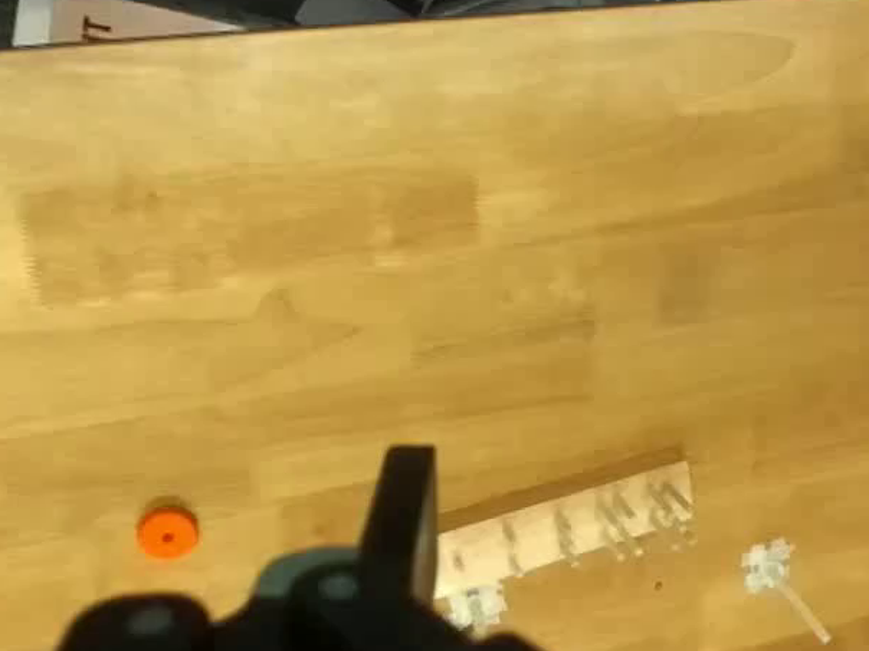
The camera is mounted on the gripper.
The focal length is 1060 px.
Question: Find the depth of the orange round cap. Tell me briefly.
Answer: Maybe 688 mm.

